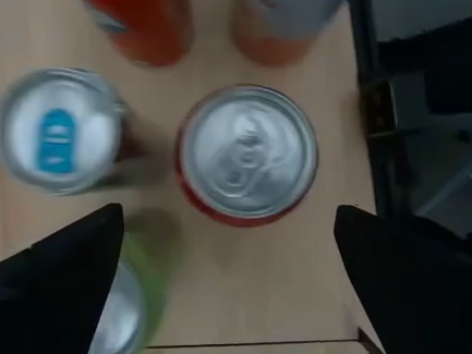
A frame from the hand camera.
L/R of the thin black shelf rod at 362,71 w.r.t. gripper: Right.
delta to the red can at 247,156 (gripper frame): Right: 0.4 in / up: 0.3 in / forward: 1.7 in.
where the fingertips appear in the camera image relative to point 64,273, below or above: Above.
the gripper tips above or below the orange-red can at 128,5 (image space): Below.
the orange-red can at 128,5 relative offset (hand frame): Left: 1.8 in / up: 2.7 in / forward: 3.6 in.
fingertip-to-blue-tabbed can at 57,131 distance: 3.1 in.
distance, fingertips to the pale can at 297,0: 4.8 in.
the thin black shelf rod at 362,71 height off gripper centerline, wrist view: Up: 1.0 in.
